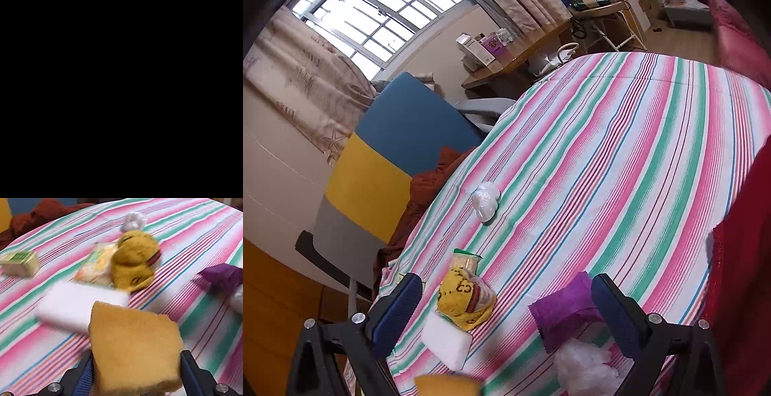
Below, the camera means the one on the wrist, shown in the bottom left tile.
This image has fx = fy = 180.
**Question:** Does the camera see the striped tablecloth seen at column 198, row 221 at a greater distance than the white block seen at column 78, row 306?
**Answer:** Yes.

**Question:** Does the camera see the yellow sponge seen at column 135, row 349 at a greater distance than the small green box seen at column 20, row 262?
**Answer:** No.

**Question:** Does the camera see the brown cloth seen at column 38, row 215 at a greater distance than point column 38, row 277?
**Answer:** Yes.

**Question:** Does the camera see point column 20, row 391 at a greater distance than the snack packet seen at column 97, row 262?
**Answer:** No.

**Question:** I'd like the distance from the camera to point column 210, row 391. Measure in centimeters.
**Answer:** 6.7 cm.

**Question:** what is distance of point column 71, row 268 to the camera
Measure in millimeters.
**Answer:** 256 mm.

